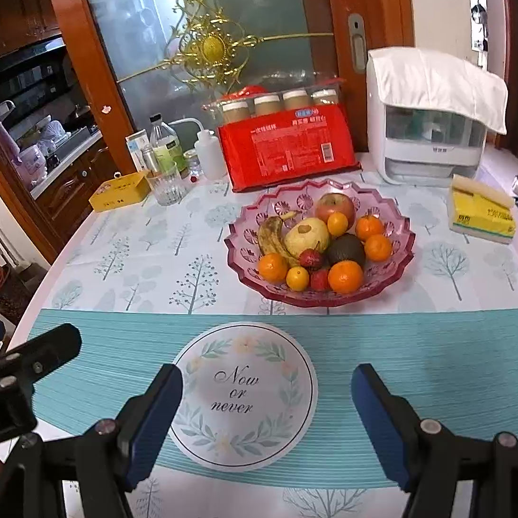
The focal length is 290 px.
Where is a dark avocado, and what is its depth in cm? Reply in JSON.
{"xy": [345, 248], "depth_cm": 39.1}
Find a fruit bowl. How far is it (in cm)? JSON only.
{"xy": [298, 199], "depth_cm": 49.5}
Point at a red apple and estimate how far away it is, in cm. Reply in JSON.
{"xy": [332, 200], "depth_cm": 43.2}
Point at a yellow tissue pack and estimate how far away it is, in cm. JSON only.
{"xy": [124, 190], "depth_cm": 67.5}
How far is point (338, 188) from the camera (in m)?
0.48
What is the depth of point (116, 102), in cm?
62.3
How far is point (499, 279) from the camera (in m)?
0.37
